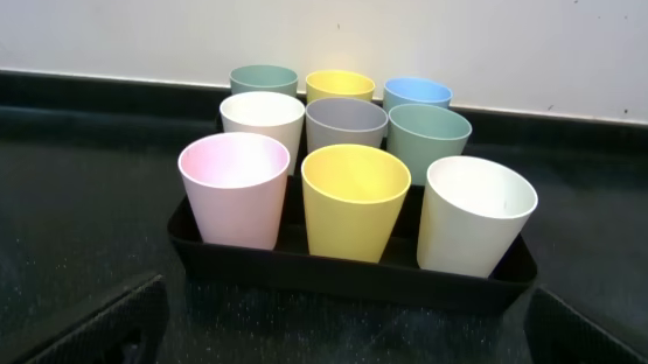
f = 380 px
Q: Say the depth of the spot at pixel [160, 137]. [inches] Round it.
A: 18
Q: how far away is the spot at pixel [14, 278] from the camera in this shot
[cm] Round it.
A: 27
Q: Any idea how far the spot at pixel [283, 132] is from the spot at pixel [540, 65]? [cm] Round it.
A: 33
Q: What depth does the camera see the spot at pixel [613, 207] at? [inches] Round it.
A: 16
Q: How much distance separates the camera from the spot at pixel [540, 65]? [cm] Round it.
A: 45
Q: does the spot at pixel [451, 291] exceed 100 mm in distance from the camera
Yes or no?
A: Yes.
